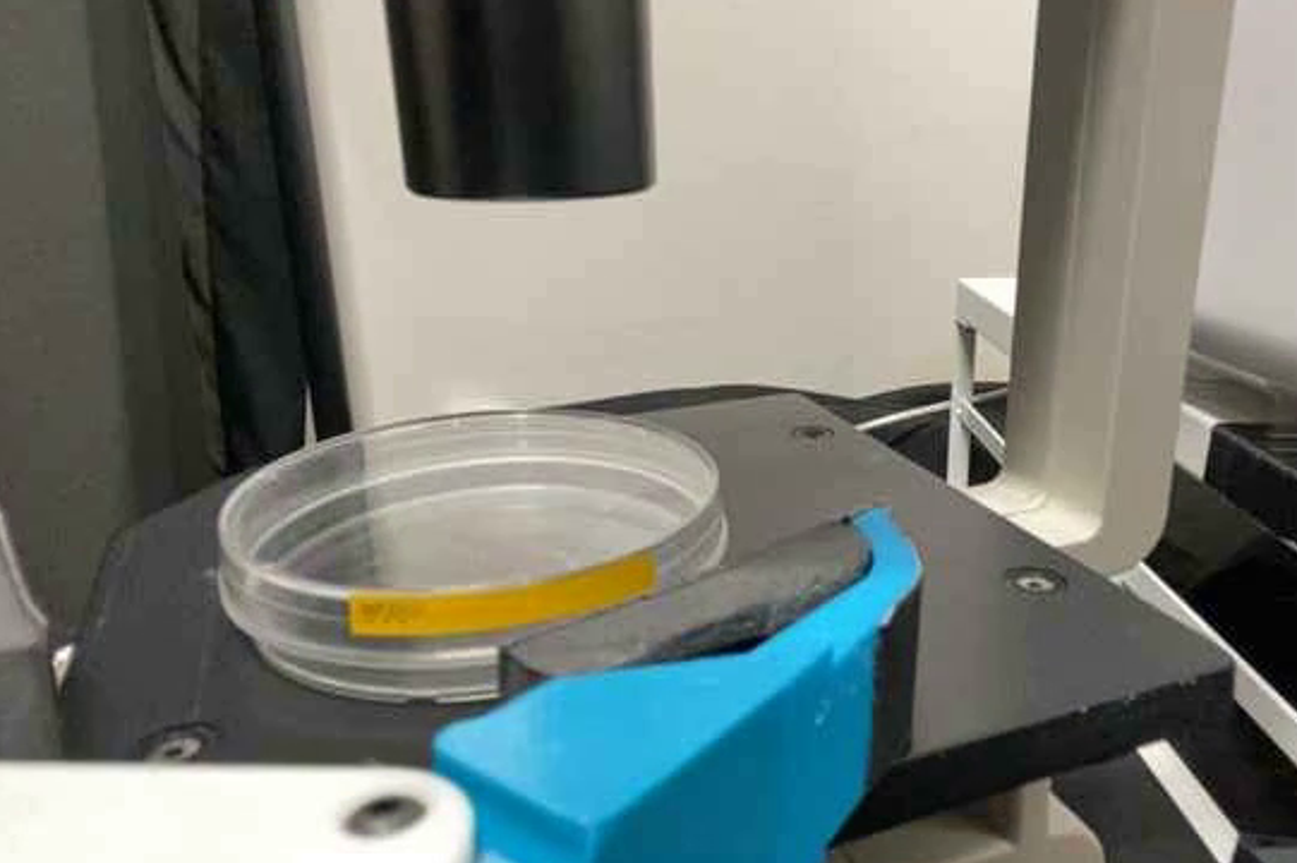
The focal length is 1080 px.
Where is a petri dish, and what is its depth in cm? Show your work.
Location: (391, 550)
Edge pixels: (219, 590), (725, 523)
Apparent span = sqrt((725 - 219)**2 + (590 - 523)**2) = 510 px
True span ~ 9.4 cm
Depth = focal length * true span / apparent span = 1080 * 9.4 / 510 = 19.9 cm
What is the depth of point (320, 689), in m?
0.186
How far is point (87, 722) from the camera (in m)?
0.175
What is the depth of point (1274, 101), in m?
0.392
